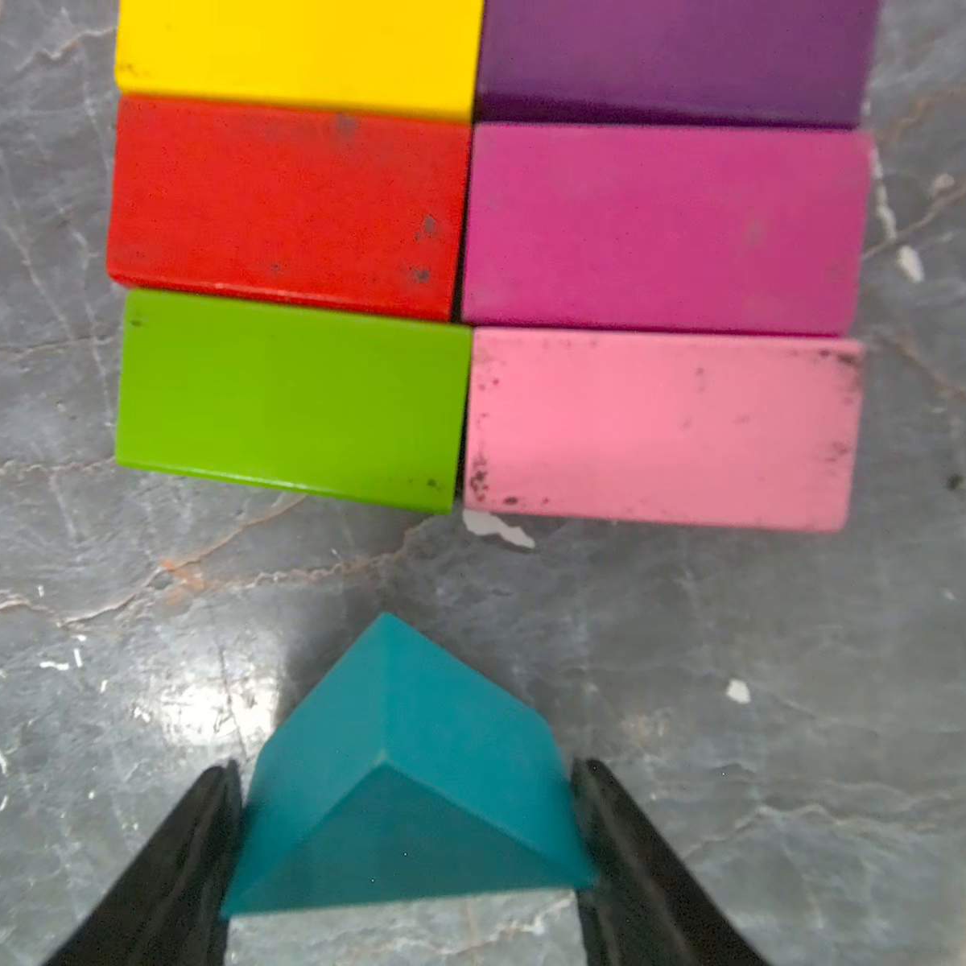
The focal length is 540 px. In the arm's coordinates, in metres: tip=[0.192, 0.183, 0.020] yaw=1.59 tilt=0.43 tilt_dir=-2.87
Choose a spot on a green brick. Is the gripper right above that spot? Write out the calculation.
Green brick: at (287, 397)
Going straight down, the gripper lands at: (415, 746)
Gap right in the picture: about -0.021 m
Gap up in the picture: about 0.064 m
Picture right, in the arm's axes = (cos(yaw), sin(yaw)) = (cos(1.59), sin(1.59)) = (-0.019, 1.000)
Picture up, in the arm's axes = (-sin(yaw), cos(yaw)) = (-1.000, -0.019)
Move = gap right * picture right + gap up * picture up = -0.021 * (-0.019, 1.000) + 0.064 * (-1.000, -0.019) = (-0.064, -0.022) m
New position = tip + move = (0.192, 0.183) + (-0.064, -0.022) = (0.128, 0.161) m
Distance to move = sqrt((-0.064)^2 + (-0.022)^2) = 0.068 m
Lined up (within 0.02 m)? 0.068 >= 0.02, so no
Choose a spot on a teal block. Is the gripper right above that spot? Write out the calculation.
Teal block: at (470, 807)
Going straight down, the gripper lands at: (415, 746)
Gap right in the picture: about 0.010 m
Gap up in the picture: about 0.012 m (measured parallel to the ground, though from here the point appears below the landing spot)
Picture right, in the arm's axes = (cos(yaw), sin(yaw)) = (cos(1.59), sin(1.59)) = (-0.019, 1.000)
Picture up, in the arm's axes = (-sin(yaw), cos(yaw)) = (-1.000, -0.019)
Move = gap right * picture right + gap up * picture up = 0.010 * (-0.019, 1.000) + 0.012 * (-1.000, -0.019) = (-0.012, 0.010) m
New position = tip + move = (0.192, 0.183) + (-0.012, 0.010) = (0.180, 0.193) m
Distance to move = sqrt((-0.012)^2 + 0.010^2) = 0.016 m
Lined up (within 0.02 m)? 0.016 < 0.02, so yes
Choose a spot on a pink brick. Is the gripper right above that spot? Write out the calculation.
Pink brick: at (706, 431)
Going straight down, the gripper lands at: (415, 746)
Gap right in the picture: about 0.047 m
Gap up in the picture: about 0.059 m
Picture right, in the arm's axes = (cos(yaw), sin(yaw)) = (cos(1.59), sin(1.59)) = (-0.019, 1.000)
Picture up, in the arm's axes = (-sin(yaw), cos(yaw)) = (-1.000, -0.019)
Move = gap right * picture right + gap up * picture up = 0.047 * (-0.019, 1.000) + 0.059 * (-1.000, -0.019) = (-0.060, 0.046) m
New position = tip + move = (0.192, 0.183) + (-0.060, 0.046) = (0.132, 0.229) m
Distance to move = sqrt((-0.060)^2 + 0.046^2) = 0.076 m
Lined up (within 0.02 m)? 0.076 >= 0.02, so no
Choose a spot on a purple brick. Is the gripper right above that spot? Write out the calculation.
Purple brick: at (577, 62)
Going straight down, the gripper lands at: (415, 746)
Gap right in the picture: about 0.026 m
Gap up in the picture: about 0.113 m
Picture right, in the arm's axes = (cos(yaw), sin(yaw)) = (cos(1.59), sin(1.59)) = (-0.019, 1.000)
Picture up, in the arm's axes = (-sin(yaw), cos(yaw)) = (-1.000, -0.019)
Move = gap right * picture right + gap up * picture up = 0.026 * (-0.019, 1.000) + 0.113 * (-1.000, -0.019) = (-0.113, 0.024) m
New position = tip + move = (0.192, 0.183) + (-0.113, 0.024) = (0.079, 0.207) m
Distance to move = sqrt((-0.113)^2 + 0.024^2) = 0.116 m
Lined up (within 0.02 m)? 0.116 >= 0.02, so no
